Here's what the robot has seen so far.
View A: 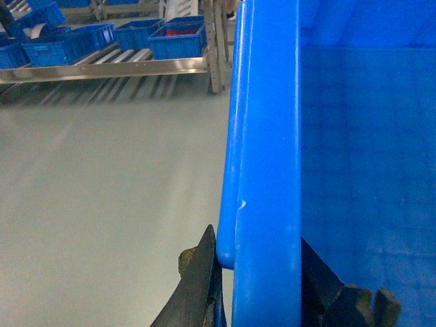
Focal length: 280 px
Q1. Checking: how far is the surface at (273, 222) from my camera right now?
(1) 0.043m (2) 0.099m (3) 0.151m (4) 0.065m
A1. (4) 0.065m

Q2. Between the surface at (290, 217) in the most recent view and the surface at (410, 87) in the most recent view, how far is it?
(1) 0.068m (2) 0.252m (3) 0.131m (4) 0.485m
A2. (2) 0.252m

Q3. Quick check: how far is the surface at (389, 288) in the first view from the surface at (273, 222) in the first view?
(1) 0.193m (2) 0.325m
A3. (1) 0.193m

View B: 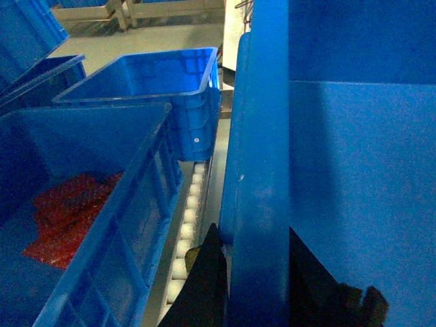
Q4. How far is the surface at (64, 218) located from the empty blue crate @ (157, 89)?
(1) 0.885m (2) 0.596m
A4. (2) 0.596m

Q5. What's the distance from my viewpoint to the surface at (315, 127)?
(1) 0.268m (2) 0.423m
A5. (1) 0.268m

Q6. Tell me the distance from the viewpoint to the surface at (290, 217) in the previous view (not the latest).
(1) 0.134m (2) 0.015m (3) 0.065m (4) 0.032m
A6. (3) 0.065m

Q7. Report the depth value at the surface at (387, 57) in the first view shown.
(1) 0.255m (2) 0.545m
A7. (1) 0.255m

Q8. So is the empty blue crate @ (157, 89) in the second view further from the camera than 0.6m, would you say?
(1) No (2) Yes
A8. (2) Yes

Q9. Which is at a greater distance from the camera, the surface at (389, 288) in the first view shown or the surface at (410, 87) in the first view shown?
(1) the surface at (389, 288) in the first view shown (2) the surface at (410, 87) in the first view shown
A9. (2) the surface at (410, 87) in the first view shown

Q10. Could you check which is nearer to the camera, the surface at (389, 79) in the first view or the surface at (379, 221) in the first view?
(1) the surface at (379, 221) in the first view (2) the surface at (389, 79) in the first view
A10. (1) the surface at (379, 221) in the first view

